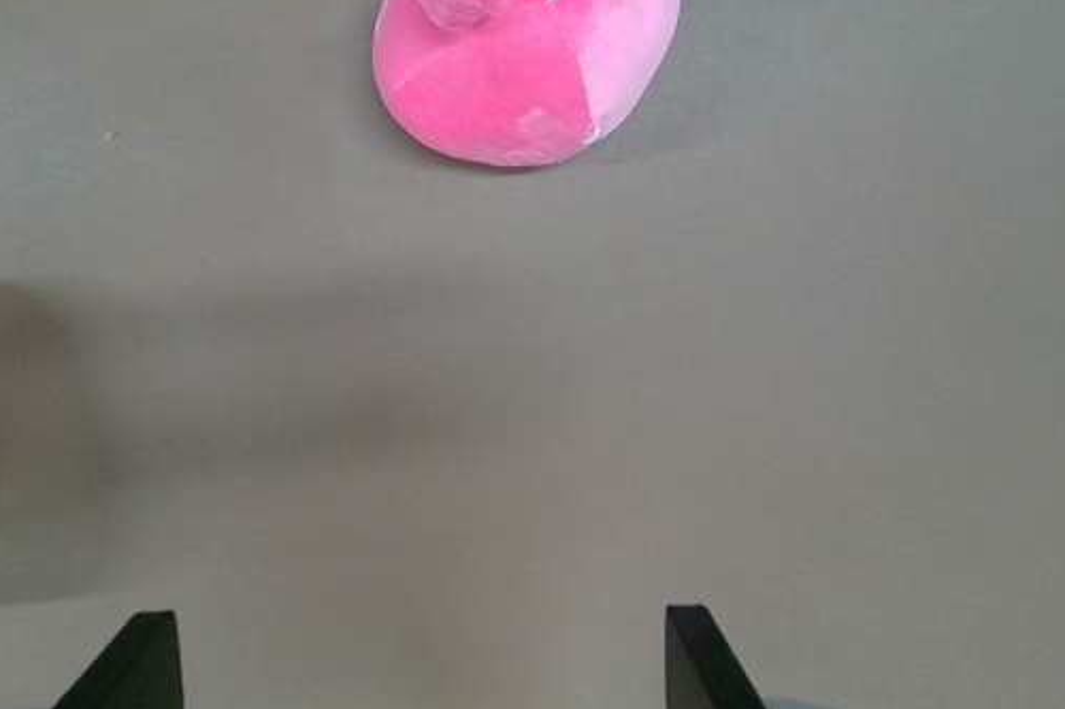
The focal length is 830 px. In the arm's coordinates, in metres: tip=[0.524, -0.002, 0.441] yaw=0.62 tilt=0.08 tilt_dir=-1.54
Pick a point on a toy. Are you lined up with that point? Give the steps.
Toy: at (527, 20)
Going straight down, the gripper lands at: (485, 292)
Offset right in the image ≈ 0.027 m
Offset up in the image ≈ 0.164 m
Image right, in the arm's axes = (cos(yaw), sin(yaw)) = (cos(0.62), sin(0.62)) = (0.814, 0.581)
Image up, in the arm's axes = (-sin(yaw), cos(yaw)) = (-0.581, 0.814)
Move = offset right × image right + offset up × image up = 0.027 × (0.814, 0.581) + 0.164 × (-0.581, 0.814) = (-0.073, 0.149) m
Goal = tip + move = (0.524, -0.002) + (-0.073, 0.149) = (0.451, 0.147) m
Distance to move = √((-0.073)² + 0.149²) = 0.166 m
Lined up (within 0.02 m)? 0.166 ≥ 0.02, so no
